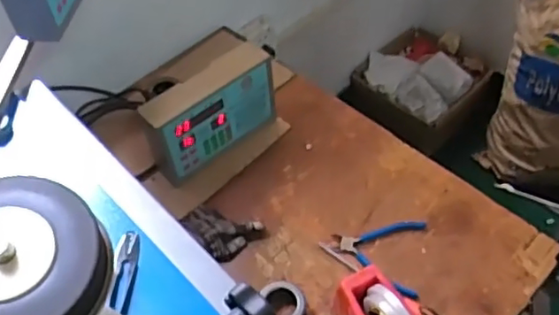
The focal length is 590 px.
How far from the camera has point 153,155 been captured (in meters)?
1.001

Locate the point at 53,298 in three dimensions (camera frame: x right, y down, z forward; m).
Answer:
(-0.158, 0.098, 0.412)

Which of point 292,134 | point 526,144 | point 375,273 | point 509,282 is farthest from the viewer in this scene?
point 526,144

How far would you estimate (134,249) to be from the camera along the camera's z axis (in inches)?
25.98

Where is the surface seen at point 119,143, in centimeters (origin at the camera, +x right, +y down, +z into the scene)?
(-27.4, -2.4, 101.3)

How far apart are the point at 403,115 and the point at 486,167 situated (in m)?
0.305

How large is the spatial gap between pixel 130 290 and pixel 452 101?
1287 millimetres

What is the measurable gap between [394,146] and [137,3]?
0.513 metres

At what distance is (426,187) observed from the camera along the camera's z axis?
962 millimetres

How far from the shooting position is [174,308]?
24.99 inches

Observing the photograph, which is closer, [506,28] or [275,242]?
[275,242]

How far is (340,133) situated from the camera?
1.032m

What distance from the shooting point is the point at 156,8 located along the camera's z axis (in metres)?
1.081

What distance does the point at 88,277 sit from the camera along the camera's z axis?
421 millimetres

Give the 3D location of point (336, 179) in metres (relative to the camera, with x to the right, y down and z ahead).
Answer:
(0.094, 0.036, 0.972)

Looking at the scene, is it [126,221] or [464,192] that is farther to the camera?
[464,192]

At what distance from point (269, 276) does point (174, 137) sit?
0.838 ft

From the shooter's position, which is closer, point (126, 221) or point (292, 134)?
point (126, 221)

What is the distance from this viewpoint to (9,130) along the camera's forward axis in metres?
0.732

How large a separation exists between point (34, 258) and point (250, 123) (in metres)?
0.607

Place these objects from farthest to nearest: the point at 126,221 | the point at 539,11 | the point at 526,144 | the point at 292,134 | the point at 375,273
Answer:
1. the point at 526,144
2. the point at 539,11
3. the point at 292,134
4. the point at 375,273
5. the point at 126,221

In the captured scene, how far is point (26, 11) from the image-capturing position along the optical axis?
0.736m

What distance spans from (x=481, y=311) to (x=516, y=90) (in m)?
0.856
